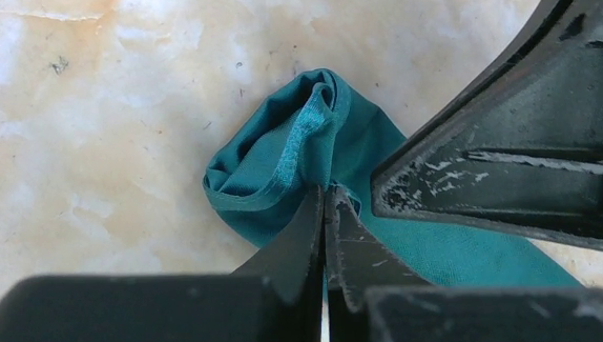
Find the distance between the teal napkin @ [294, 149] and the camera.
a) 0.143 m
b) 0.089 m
a
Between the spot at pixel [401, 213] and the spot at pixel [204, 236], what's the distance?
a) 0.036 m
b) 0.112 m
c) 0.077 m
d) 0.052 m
c
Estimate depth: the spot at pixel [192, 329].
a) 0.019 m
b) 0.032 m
b
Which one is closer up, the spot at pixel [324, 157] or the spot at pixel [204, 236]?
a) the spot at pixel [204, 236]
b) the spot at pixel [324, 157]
b
